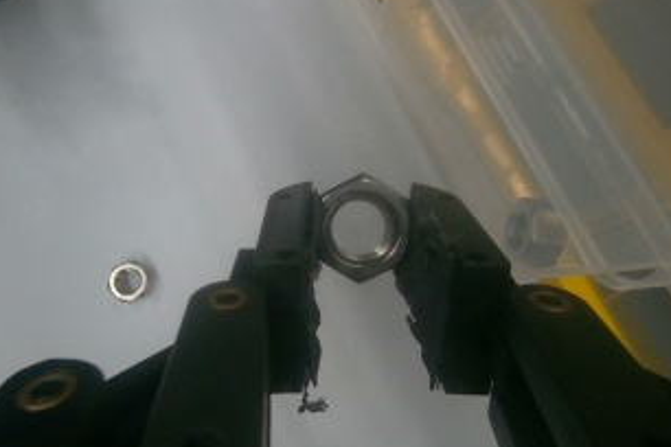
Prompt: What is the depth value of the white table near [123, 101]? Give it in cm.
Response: 30.0 cm.

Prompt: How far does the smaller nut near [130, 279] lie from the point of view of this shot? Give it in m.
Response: 0.274 m.

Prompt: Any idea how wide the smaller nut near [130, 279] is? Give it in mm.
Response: 21 mm.

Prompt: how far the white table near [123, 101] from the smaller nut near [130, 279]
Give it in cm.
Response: 11.2 cm.

